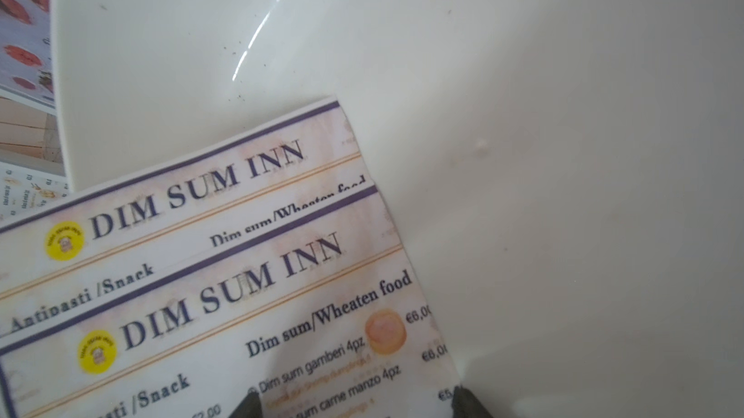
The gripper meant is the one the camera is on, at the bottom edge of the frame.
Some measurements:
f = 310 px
Shift needed to aim at the top DIM SUM INN menu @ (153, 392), excluding any forward motion?
Options: left 6.7 cm / up 0.2 cm | right 6.7 cm / up 0.2 cm
left 6.7 cm / up 0.2 cm

